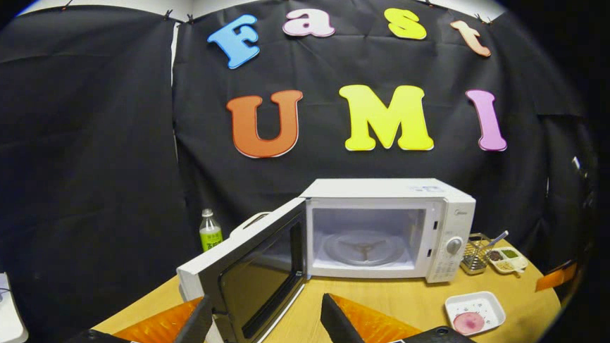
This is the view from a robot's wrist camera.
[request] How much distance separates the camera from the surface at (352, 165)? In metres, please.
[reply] Looks like 0.788 m.
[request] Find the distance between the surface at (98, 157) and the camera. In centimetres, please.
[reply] That's 54.3 cm.
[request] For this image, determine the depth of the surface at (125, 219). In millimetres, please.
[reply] Its depth is about 603 mm.
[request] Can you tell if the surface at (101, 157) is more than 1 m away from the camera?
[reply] No.
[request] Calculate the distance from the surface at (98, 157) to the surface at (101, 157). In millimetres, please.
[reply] Somewhere around 9 mm.
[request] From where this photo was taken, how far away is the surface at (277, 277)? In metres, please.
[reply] Depth: 0.376 m.
